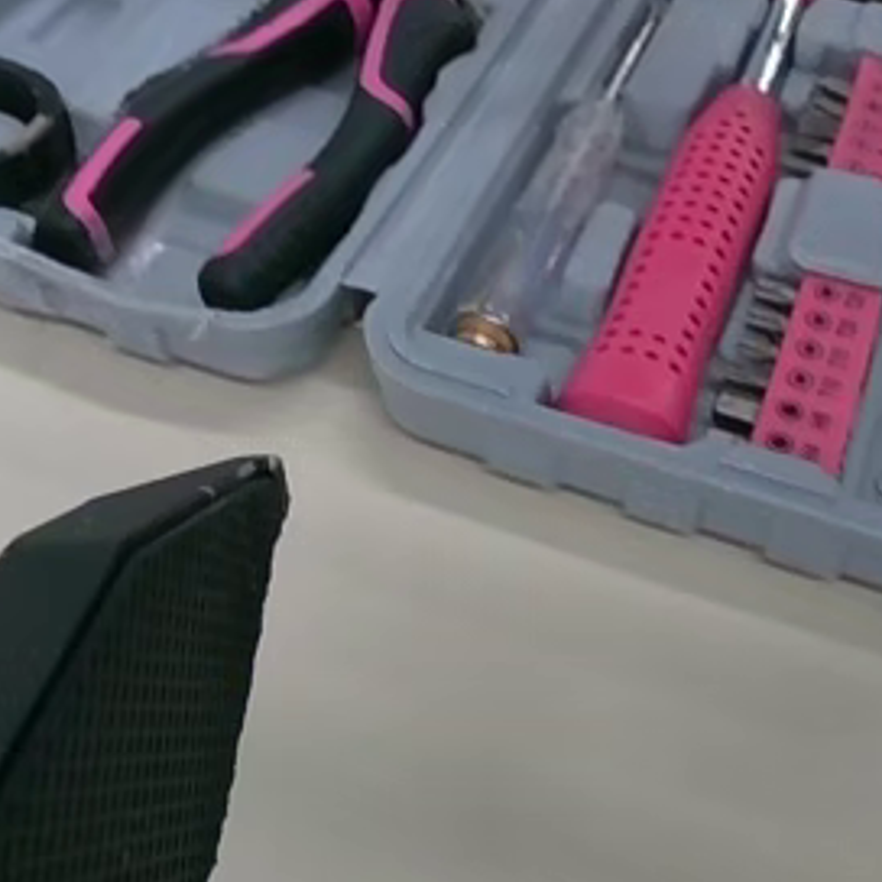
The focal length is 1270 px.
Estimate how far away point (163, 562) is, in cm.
7.6
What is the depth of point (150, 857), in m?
0.07
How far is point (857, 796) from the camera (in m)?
0.20
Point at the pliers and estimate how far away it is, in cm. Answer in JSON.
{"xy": [393, 8], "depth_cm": 28.4}
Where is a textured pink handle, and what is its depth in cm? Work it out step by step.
Pixel: (637, 381)
Opposite edges: (637, 242), (742, 277)
Size in pixels = √((742 - 637)² + (277 - 242)²) = 111 px
Real size ≈ 2.1 cm
Distance = focal length · real size / size in pixels = 1270 · 2.1 / 111 = 24.0 cm
